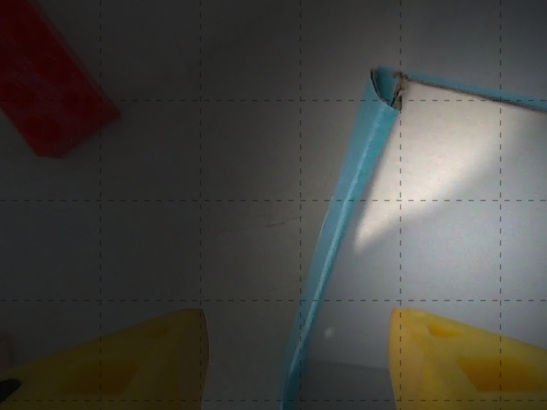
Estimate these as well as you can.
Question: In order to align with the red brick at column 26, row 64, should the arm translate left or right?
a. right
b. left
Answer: b

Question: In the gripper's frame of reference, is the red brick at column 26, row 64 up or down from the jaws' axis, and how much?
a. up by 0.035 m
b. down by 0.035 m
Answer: a

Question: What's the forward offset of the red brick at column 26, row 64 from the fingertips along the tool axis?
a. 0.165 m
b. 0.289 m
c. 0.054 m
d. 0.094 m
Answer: d

